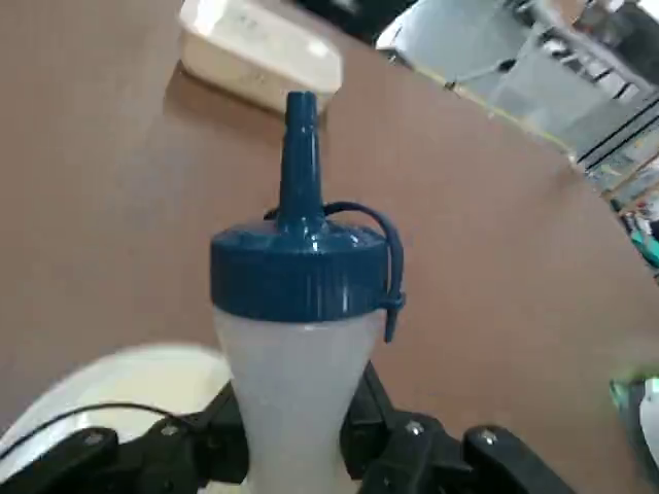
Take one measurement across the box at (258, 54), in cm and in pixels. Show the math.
Real size ~ 18.8 cm
Opposite edges: (180, 19), (338, 90)
Size in pixels = sqrt((338 - 180)**2 + (90 - 19)**2) = 173 px
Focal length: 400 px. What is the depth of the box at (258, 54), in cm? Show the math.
Distance = focal length * real size / size in pixels = 400 * 18.8 / 173 = 43.5 cm
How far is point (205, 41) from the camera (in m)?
0.43
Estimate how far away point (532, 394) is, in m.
0.45
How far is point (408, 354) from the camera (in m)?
0.40
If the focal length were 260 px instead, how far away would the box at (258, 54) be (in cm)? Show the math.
Distance = focal length * real size / size in pixels = 260 * 18.8 / 173 = 28.3 cm
